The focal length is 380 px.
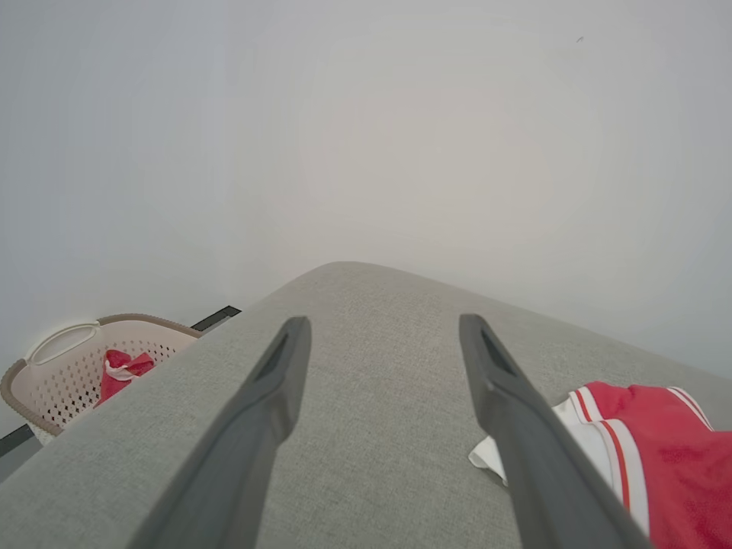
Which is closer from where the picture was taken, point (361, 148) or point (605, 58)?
point (605, 58)

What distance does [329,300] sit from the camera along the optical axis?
0.424 m

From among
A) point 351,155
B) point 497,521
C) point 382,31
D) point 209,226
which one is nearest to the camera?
point 497,521

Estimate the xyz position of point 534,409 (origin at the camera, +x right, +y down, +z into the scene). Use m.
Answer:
(0.031, 0.025, 0.068)

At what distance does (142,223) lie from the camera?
0.670 metres

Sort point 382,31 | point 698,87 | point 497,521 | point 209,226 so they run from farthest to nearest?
point 209,226 → point 382,31 → point 698,87 → point 497,521

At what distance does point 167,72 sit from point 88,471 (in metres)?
0.593

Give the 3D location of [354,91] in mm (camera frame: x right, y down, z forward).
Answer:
(-19, -288, 585)

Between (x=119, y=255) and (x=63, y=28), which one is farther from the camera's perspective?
(x=119, y=255)

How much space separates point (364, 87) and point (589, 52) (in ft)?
1.033

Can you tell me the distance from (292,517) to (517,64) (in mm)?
554

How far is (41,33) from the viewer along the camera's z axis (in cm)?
44.8

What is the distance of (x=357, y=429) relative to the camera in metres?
0.273

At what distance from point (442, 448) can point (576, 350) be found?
0.202 m

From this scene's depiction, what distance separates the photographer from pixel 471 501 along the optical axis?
23.1 cm

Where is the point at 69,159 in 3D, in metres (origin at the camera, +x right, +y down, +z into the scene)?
(-0.410, -0.159, 0.528)

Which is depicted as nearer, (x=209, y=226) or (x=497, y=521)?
(x=497, y=521)

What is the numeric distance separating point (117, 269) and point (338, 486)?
0.605 metres

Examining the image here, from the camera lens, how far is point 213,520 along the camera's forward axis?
0.187 ft

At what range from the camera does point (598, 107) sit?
46.4 cm

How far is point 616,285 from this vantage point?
54.6cm

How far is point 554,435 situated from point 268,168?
0.728 meters

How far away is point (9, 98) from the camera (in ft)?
1.459
